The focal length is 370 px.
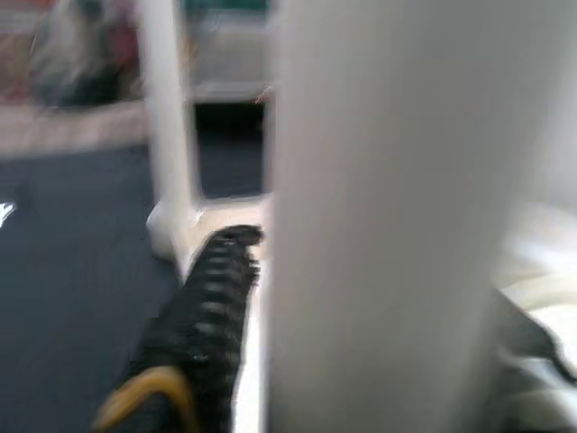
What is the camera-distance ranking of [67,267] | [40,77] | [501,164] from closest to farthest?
1. [501,164]
2. [67,267]
3. [40,77]

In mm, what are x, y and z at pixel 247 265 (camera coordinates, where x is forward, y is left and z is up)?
(89, 11, -13)

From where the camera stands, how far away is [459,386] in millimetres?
71

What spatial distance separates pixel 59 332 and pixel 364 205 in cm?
29.5

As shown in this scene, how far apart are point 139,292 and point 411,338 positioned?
295 millimetres

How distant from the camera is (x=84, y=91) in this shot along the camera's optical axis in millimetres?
899

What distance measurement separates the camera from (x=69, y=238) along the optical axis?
37.9 centimetres

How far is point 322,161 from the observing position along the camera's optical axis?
64mm

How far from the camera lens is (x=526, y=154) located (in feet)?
0.19

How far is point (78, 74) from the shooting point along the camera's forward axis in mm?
885

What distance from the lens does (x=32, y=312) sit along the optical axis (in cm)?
28.5

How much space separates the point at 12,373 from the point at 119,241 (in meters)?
0.16

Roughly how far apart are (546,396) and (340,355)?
35 millimetres

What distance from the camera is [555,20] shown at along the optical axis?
0.05 meters

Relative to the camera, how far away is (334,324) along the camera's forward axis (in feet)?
0.24

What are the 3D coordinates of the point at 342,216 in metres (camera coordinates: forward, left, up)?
(0.065, -0.009, -0.001)

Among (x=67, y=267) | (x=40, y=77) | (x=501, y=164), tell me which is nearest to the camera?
(x=501, y=164)

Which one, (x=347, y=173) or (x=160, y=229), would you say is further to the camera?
(x=160, y=229)

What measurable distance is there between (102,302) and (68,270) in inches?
2.52

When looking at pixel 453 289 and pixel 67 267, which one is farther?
pixel 67 267

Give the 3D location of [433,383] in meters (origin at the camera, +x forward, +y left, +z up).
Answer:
(0.072, -0.028, -0.034)

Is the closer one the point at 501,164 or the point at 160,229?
the point at 501,164

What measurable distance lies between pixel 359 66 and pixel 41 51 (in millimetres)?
1051
